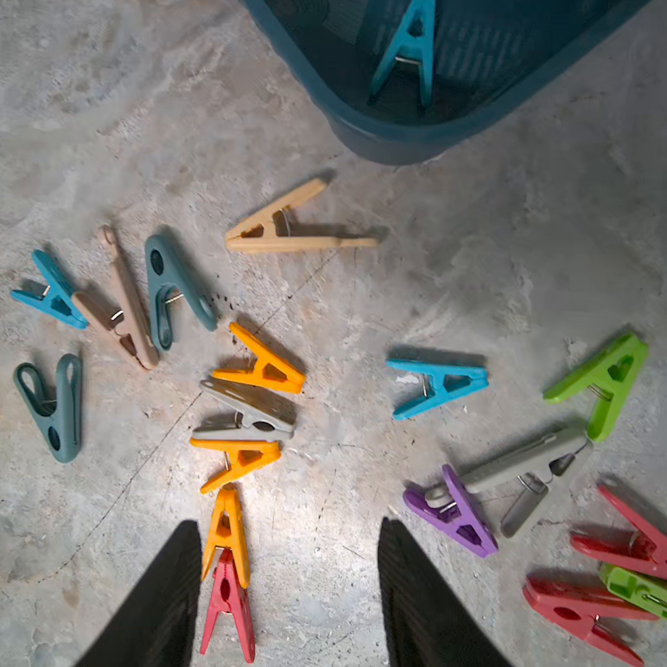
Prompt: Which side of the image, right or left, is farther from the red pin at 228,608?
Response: right

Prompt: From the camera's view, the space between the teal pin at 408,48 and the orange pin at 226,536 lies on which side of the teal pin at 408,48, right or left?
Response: left

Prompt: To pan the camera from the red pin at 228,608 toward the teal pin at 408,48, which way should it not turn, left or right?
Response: left

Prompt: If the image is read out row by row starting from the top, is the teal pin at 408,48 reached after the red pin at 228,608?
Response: no

